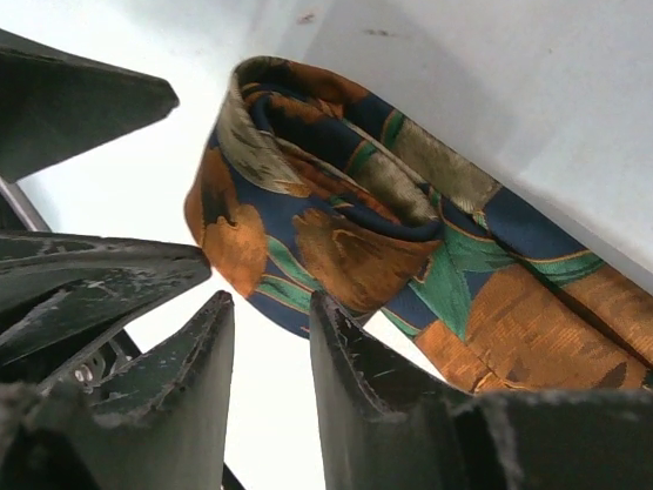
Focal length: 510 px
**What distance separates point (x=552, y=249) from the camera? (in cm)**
Depth: 15.6cm.

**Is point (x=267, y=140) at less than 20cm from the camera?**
yes

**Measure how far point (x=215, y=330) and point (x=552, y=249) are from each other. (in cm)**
The distance is about 10.4cm.

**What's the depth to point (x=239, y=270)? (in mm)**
Somewhere near 169mm.

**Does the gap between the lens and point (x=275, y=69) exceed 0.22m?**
no

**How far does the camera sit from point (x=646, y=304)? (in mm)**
Approximately 146mm.

